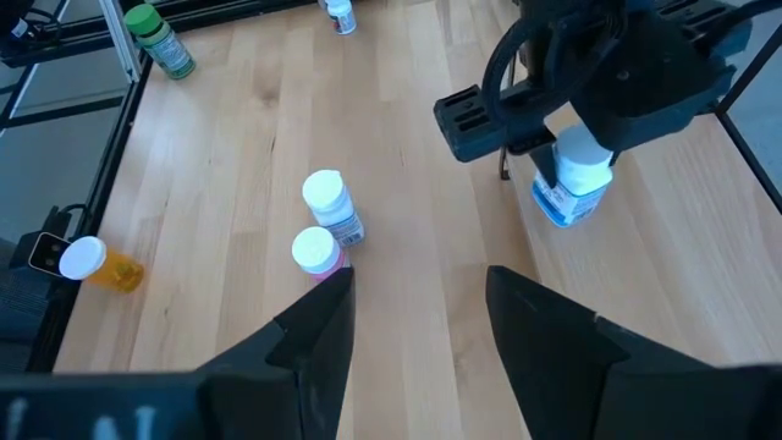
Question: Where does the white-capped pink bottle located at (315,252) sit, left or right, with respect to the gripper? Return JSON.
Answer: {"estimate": "left"}

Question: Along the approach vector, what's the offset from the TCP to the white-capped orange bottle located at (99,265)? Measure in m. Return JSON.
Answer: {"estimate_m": 0.259}

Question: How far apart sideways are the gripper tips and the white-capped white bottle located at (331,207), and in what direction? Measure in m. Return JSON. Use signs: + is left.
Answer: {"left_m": 0.063}

